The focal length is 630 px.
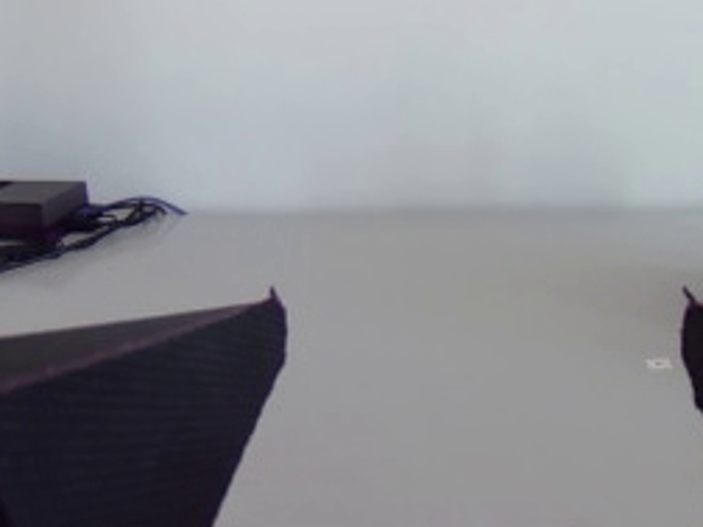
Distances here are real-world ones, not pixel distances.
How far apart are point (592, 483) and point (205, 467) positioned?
0.298 metres

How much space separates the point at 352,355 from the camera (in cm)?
49.1

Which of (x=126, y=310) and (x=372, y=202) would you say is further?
(x=372, y=202)

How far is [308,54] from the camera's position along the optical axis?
0.766 meters

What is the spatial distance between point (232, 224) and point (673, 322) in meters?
0.548

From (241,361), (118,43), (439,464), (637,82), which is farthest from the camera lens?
(118,43)

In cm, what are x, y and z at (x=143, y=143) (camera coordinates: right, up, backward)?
(-29.8, 15.7, -85.4)

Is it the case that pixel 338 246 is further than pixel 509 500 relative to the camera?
Yes

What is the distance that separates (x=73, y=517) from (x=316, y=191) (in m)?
0.784

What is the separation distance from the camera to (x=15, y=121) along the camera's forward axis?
882mm

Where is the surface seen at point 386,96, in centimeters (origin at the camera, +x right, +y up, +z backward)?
(4.1, 20.8, -76.9)

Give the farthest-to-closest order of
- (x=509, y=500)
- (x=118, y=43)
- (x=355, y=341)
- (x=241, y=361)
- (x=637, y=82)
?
(x=118, y=43), (x=637, y=82), (x=355, y=341), (x=509, y=500), (x=241, y=361)

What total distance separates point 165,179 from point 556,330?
0.593 metres

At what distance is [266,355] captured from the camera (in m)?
0.103

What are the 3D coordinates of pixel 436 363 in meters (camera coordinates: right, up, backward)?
(0.061, -0.076, -0.467)

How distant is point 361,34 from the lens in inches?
29.32

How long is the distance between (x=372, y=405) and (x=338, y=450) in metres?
0.051

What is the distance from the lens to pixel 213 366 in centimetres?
8.8

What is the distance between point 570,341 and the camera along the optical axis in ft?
1.557

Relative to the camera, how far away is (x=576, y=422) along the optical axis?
0.379 metres

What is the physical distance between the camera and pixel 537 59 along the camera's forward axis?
28.25 inches

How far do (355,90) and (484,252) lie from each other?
0.267m

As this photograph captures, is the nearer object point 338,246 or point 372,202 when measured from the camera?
point 338,246
